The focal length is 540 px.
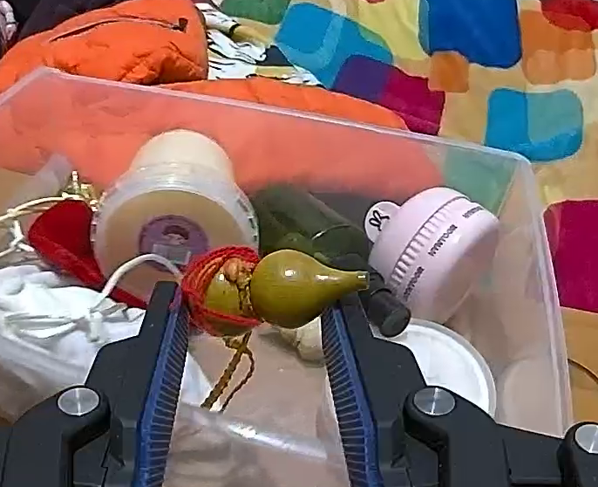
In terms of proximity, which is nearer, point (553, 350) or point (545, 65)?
point (553, 350)

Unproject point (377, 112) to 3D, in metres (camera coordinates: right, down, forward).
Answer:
(0.070, -0.113, 0.457)

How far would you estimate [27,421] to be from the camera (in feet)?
0.23

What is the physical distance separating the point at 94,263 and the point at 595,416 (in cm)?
23.4

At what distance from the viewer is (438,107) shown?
0.64 metres

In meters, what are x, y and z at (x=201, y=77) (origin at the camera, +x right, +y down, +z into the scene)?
(-0.080, -0.137, 0.428)

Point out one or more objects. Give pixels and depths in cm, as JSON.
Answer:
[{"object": "little olive gourd charm", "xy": [302, 283], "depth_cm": 10.9}]

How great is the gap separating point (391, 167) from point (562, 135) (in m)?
0.42

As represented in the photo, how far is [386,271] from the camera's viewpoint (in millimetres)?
210

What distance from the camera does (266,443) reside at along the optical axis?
0.13m

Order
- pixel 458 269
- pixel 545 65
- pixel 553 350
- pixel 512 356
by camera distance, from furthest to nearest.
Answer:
1. pixel 545 65
2. pixel 458 269
3. pixel 512 356
4. pixel 553 350

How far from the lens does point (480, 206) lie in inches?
8.46

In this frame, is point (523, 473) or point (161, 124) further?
point (161, 124)

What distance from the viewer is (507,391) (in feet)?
0.58

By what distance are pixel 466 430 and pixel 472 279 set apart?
0.513 ft

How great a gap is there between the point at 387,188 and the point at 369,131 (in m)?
0.03

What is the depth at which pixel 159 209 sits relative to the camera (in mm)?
201

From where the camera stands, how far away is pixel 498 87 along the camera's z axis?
2.066ft
